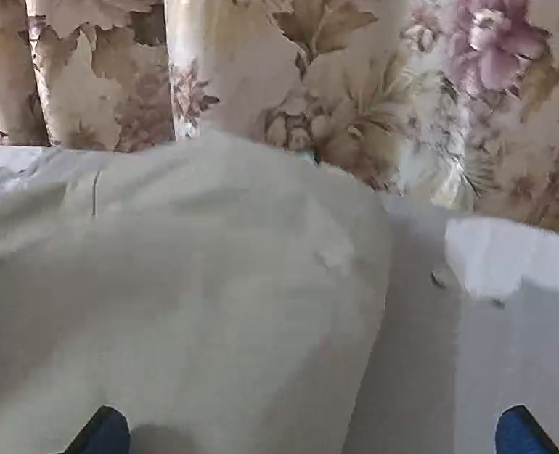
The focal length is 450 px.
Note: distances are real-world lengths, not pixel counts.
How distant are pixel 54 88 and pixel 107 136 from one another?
0.315 ft

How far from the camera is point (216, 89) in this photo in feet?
1.25

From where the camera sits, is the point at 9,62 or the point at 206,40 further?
the point at 9,62

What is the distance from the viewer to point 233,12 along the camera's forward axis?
1.134 feet

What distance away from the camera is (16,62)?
19.07 inches

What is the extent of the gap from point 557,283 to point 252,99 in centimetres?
29.7

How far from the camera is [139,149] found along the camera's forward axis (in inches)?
21.85

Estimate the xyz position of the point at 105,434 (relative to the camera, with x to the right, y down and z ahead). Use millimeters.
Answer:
(-42, 47, 91)

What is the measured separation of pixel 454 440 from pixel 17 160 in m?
0.51

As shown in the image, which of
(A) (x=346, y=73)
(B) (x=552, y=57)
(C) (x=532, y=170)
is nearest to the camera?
(B) (x=552, y=57)

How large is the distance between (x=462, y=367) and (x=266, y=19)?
12.46 inches

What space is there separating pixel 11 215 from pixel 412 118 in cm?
37.8

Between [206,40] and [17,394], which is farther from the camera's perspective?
[206,40]

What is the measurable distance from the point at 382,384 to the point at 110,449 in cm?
14.9

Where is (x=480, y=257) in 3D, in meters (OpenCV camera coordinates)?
(0.140, 0.018, 0.290)

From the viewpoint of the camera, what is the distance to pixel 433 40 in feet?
1.25

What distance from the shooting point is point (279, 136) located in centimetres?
43.2

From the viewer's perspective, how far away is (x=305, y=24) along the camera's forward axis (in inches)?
15.11

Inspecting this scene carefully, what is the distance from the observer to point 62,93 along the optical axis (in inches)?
18.04

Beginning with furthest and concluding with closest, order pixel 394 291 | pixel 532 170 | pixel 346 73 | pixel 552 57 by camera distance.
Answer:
pixel 346 73 → pixel 532 170 → pixel 552 57 → pixel 394 291

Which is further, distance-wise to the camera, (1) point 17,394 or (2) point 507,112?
(2) point 507,112

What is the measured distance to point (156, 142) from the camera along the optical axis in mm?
561

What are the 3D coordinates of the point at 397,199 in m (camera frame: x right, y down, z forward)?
(0.095, -0.024, 0.353)
